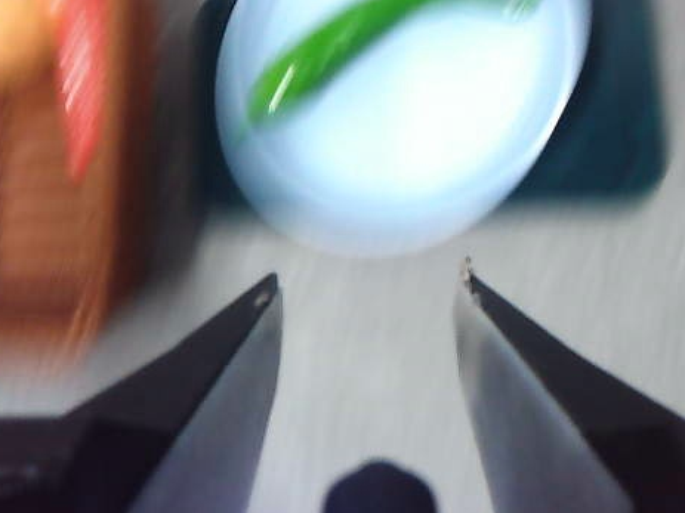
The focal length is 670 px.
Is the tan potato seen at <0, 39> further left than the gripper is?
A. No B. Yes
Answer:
B. Yes
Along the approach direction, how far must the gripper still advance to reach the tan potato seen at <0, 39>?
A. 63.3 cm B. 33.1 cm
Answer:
B. 33.1 cm
